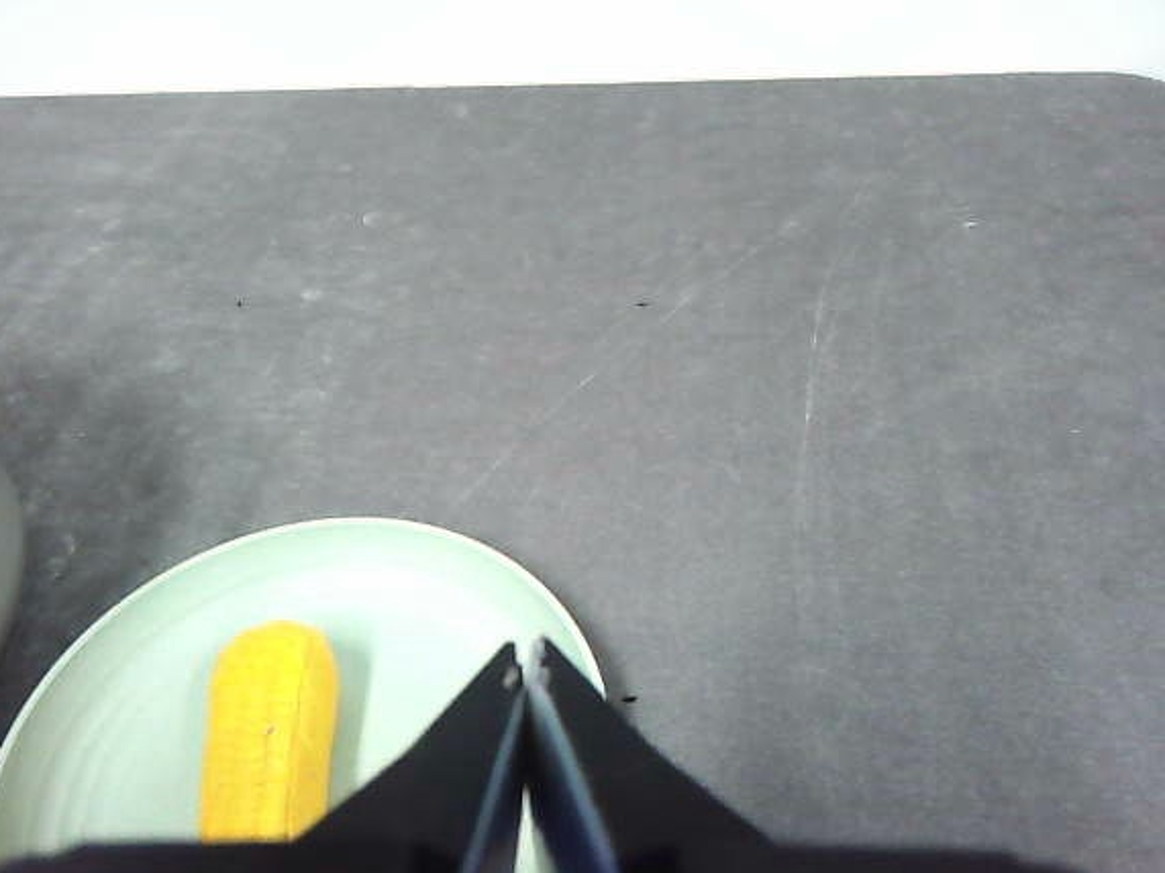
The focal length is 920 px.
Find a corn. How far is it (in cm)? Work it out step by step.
Pixel: (270, 727)
Opposite edges: (210, 725), (333, 739)
Span in the image = √((333 − 210)² + (739 − 725)²) = 124 px
Real span ≈ 3.9 cm
Depth = focal length × real span ÷ span in the image = 920 × 3.9 ÷ 124 = 28.9 cm
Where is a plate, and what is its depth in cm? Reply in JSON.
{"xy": [107, 714], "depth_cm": 33.1}
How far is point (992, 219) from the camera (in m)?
0.543
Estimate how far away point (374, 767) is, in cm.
31.7
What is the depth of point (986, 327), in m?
0.472
